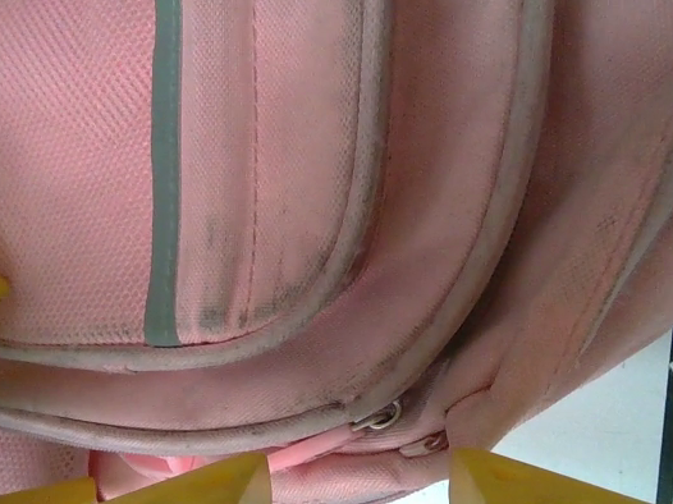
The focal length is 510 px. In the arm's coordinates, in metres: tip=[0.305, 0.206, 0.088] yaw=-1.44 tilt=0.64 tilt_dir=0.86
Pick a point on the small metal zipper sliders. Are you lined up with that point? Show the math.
Small metal zipper sliders: at (379, 418)
Spot straight below the gripper: (405, 441)
Offset right in the image ~ -0.005 m
Offset up in the image ~ 0.006 m
Image right, in the arm's axes = (cos(yaw), sin(yaw)) = (cos(-1.44), sin(-1.44)) = (0.130, -0.991)
Image up, in the arm's axes = (-sin(yaw), cos(yaw)) = (0.991, 0.130)
Move = offset right * image right + offset up * image up = -0.005 * (0.130, -0.991) + 0.006 * (0.991, 0.130) = (0.005, 0.006) m
New position = tip + move = (0.305, 0.206) + (0.005, 0.006) = (0.310, 0.212) m
Length of the move = sqrt(0.005**2 + 0.006**2) = 0.008 m
Lined up (within 0.02 m)? 0.008 < 0.02, so yes
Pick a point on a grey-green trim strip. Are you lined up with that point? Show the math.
Grey-green trim strip: at (165, 159)
Spot straight below the gripper: (405, 441)
Offset right in the image ~ -0.047 m
Offset up in the image ~ 0.066 m
Image right, in the arm's axes = (cos(yaw), sin(yaw)) = (cos(-1.44), sin(-1.44)) = (0.130, -0.991)
Image up, in the arm's axes = (-sin(yaw), cos(yaw)) = (0.991, 0.130)
Move = offset right * image right + offset up * image up = -0.047 * (0.130, -0.991) + 0.066 * (0.991, 0.130) = (0.059, 0.055) m
New position = tip + move = (0.305, 0.206) + (0.059, 0.055) = (0.364, 0.261) m
Length of the move = sqrt(0.059**2 + 0.055**2) = 0.081 m
Lined up (within 0.02 m)? 0.081 >= 0.02, so no
